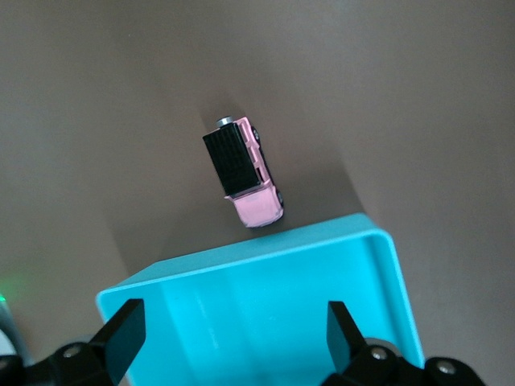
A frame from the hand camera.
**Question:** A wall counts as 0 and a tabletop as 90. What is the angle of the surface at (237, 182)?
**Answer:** 85 degrees

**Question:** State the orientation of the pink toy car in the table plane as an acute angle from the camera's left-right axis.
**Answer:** 68 degrees

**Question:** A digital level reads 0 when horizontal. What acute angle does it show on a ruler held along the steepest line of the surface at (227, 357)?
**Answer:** 1 degree

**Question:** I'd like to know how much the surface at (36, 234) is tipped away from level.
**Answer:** 0 degrees

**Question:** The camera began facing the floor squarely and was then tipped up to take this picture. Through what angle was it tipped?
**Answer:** 17 degrees

